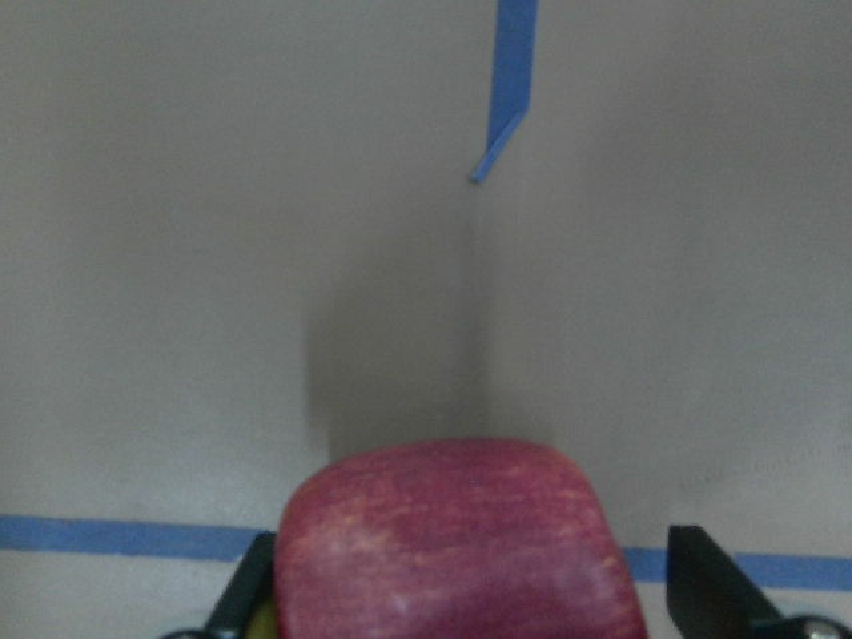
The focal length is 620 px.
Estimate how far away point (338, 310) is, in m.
0.159
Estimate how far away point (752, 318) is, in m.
0.159
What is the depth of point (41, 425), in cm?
16.4
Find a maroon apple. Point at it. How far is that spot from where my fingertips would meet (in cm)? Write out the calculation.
Where the fingertips would meet: at (474, 542), depth: about 16.0 cm
Maroon apple: at (445, 538), depth: about 11.2 cm
Ahead = object depth - fingertip depth = 11.2 - 16.0 = -4.8 cm
Right of the fingertips: about -0.9 cm
Down from the fingertips: about -1.8 cm
Distance = sqrt(ahead^2 + right^2 + down^2) = sqrt((-4.8)^2 + (-0.9)^2 + (-1.8)^2) = 5.2 cm
